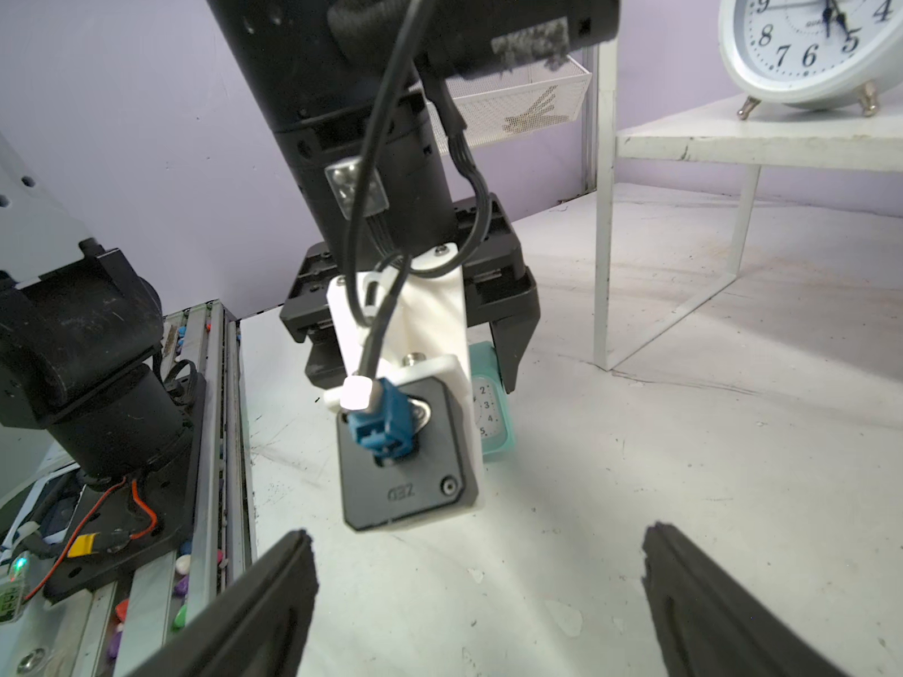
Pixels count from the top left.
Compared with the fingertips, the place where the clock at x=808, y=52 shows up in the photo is higher.
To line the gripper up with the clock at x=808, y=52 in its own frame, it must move 0.116 m up.
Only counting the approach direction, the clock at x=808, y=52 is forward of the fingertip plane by 0.142 m.
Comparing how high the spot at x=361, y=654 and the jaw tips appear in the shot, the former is lower.
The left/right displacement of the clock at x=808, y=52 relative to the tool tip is 0.147 m to the right.
